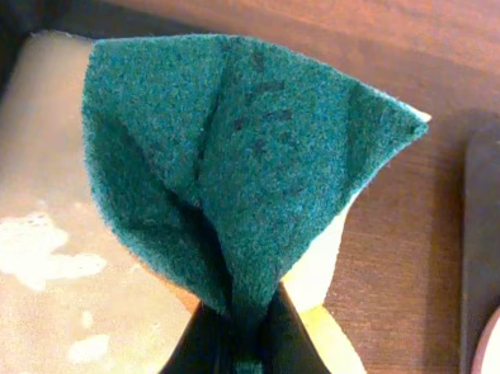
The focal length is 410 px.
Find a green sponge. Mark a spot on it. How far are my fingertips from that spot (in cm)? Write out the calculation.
Where the fingertips would meet: at (244, 304), depth ~ 9.5 cm
Green sponge: at (241, 137), depth ~ 9.1 cm
Ahead = object depth - fingertip depth = 9.1 - 9.5 = -0.4 cm
Right of the fingertips ~ -0.1 cm
Down from the fingertips ~ -3.8 cm
Straight-line distance = sqrt(ahead**2 + right**2 + down**2) = sqrt((-0.4)**2 + (-0.1)**2 + (-3.8)**2) = 3.8 cm
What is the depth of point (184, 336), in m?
0.071
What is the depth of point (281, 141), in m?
0.090
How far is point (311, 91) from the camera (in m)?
0.092
